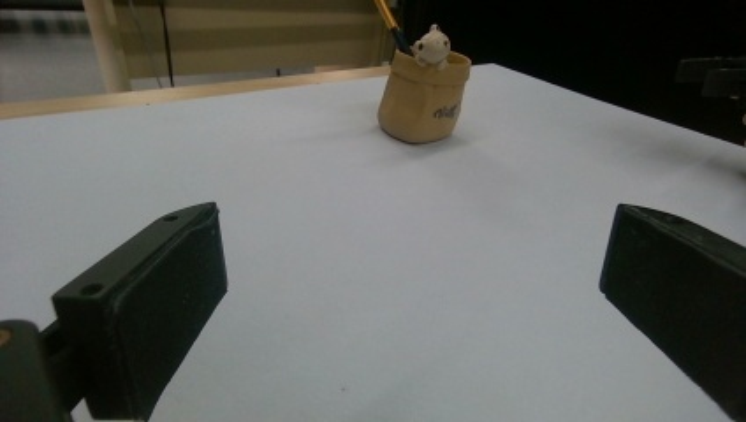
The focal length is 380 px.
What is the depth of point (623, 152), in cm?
43.4
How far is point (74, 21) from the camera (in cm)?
294.4
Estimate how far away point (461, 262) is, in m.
0.241
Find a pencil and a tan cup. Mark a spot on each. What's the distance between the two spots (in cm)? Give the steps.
Pencil: pixel (402, 46), depth ≈ 36.7 cm
Tan cup: pixel (423, 94), depth ≈ 34.8 cm
Offset in the image plane ≈ 5.5 cm
Depth offset = 36.7 − 34.8 = 1.9 cm
Distance = √(offset in the image plane² + depth offset²) = √(5.5² + 1.9²) = 5.8 cm
